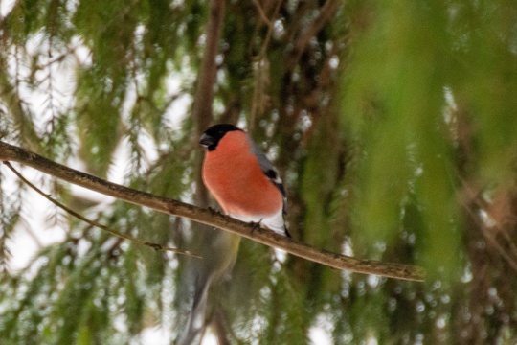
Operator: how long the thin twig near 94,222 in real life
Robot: The estimate for the length of the thin twig near 94,222 is 0.190 metres.
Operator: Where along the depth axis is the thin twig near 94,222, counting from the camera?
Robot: Judging by eye, the thin twig near 94,222 is 0.942 metres from the camera.
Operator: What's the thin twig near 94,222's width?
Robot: The width of the thin twig near 94,222 is 0.003 metres.
